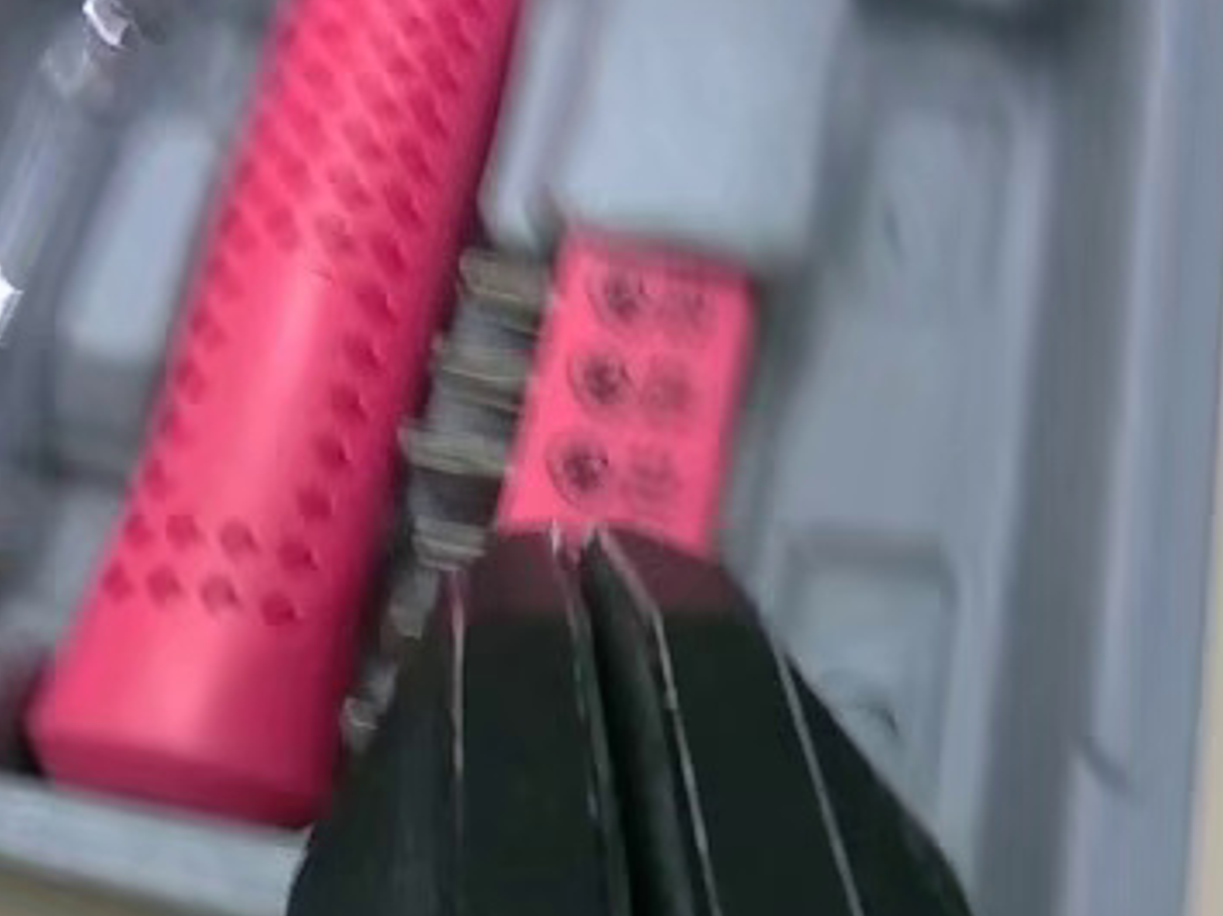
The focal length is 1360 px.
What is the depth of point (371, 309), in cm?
11.0
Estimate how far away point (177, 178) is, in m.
0.13
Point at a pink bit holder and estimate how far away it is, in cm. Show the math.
Location: (640, 385)
Edges: (530, 378), (734, 415)
Apparent size = √((734 - 530)² + (415 - 378)²) = 207 px
Real size ≈ 1.6 cm
Depth = focal length · real size / apparent size = 1360 · 1.6 / 207 = 10.5 cm
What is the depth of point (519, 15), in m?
0.12
